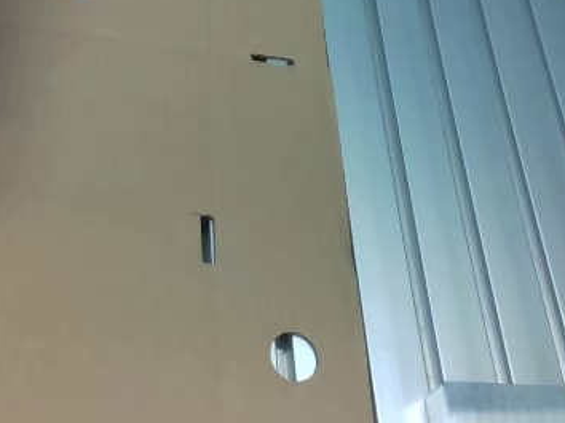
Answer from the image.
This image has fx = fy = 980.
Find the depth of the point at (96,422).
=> 44.4cm
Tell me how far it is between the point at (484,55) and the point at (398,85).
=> 7.7cm
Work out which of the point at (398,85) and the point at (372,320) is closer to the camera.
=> The point at (372,320)
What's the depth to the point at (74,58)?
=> 53.4cm
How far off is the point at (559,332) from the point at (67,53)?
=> 31.1cm
